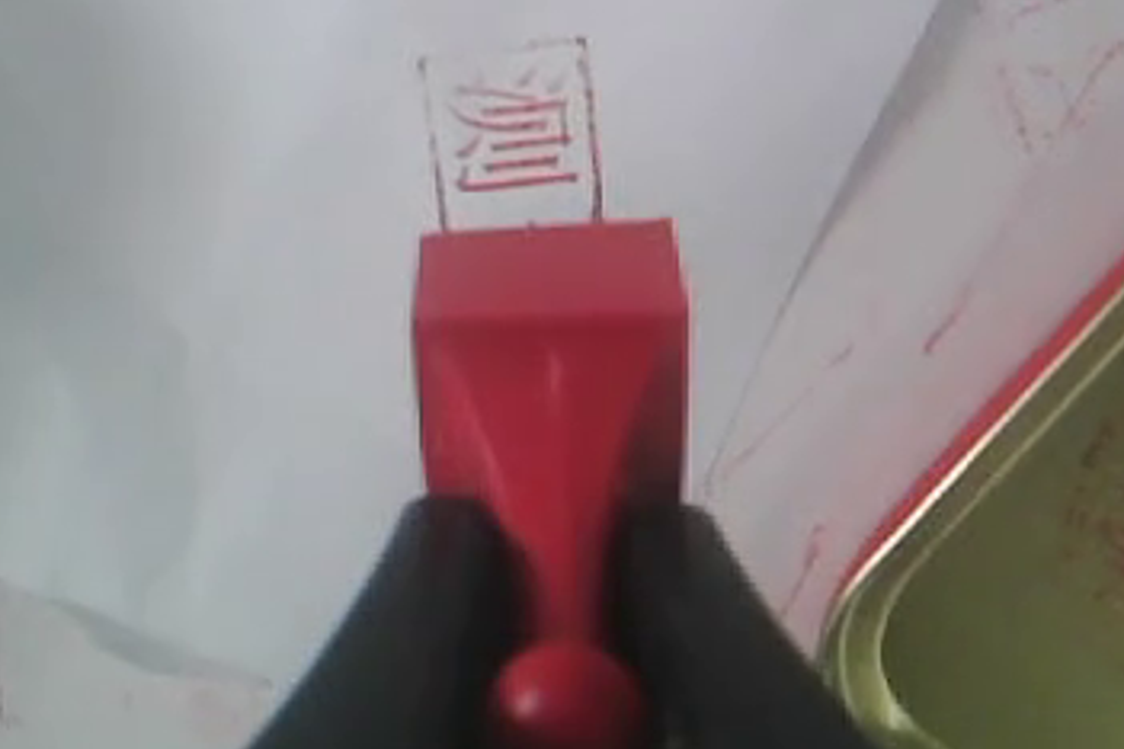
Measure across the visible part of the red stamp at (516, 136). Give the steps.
Real span ≈ 2.0 cm
Endpoints: (430, 147), (595, 126)
Span in the image = √((595 - 430)² + (147 - 126)²) = 166 px
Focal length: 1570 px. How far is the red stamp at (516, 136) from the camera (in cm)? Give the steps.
Depth = focal length · real span / span in the image = 1570 · 2.0 / 166 = 18.9 cm
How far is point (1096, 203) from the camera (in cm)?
19.2
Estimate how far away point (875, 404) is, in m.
0.198
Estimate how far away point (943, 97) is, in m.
0.188
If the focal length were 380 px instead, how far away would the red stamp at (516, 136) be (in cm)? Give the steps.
Depth = focal length · real span / span in the image = 380 · 2.0 / 166 = 4.6 cm
